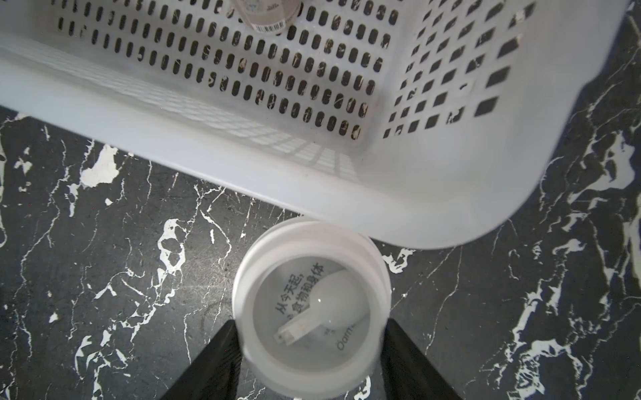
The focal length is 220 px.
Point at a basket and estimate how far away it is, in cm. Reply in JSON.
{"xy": [386, 118], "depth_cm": 15.7}
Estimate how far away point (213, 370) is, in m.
0.067
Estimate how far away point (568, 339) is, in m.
0.177
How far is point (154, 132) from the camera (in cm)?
7.4
